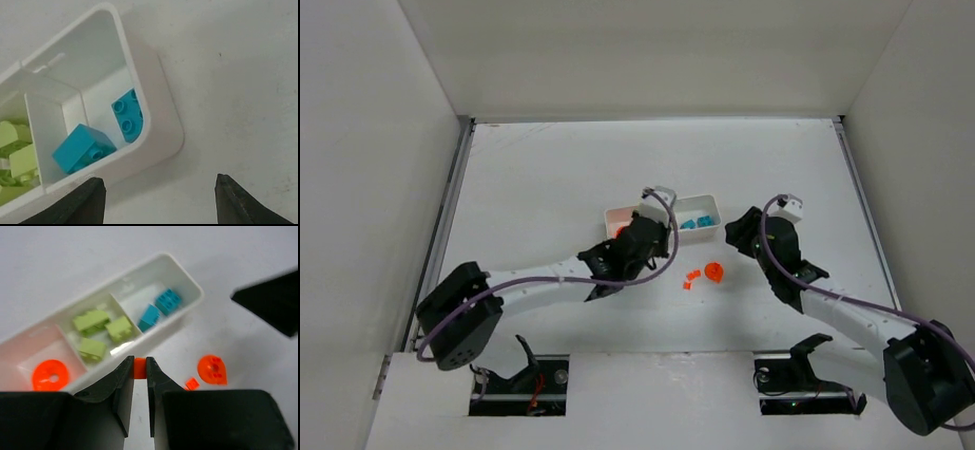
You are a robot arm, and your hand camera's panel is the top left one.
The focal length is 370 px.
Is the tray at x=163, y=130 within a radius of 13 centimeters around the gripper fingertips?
Yes.
